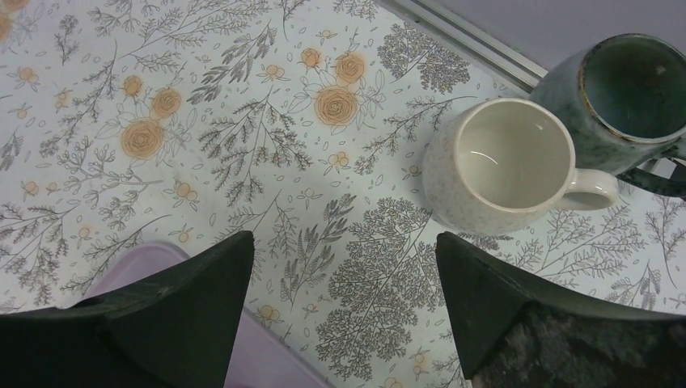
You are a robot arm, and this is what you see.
Prompt: If the photo were rotated 180 degrees, which side would the cream mug @ (505, 166) end up on, right or left?
Response: left

Prompt: Suppose a fan blew on the cream mug @ (505, 166) from the side that faces away from the centre of the picture. Which way would it get pushed, left or right?
Response: left

Prompt: When packing items in order from the camera's right side to its left side, would the gripper be packed before the green mug @ (623, 94)?
Response: no

Prompt: If I tell the robot to shift its gripper rightward in the camera frame, will that help it reach the green mug @ (623, 94)?
Response: yes

